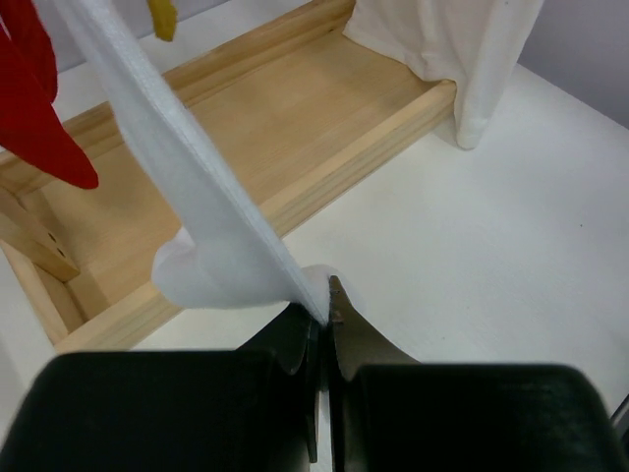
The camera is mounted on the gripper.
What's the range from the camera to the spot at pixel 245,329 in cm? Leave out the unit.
34.4
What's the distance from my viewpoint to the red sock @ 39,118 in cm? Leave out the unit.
24.0
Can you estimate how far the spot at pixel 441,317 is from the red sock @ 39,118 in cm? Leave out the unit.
34.2
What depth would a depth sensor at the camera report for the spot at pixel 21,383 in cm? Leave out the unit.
32.1
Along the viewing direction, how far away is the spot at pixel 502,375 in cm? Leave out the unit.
3.3
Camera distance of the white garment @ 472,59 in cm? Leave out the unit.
38.7
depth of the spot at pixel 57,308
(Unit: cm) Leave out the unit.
30.4
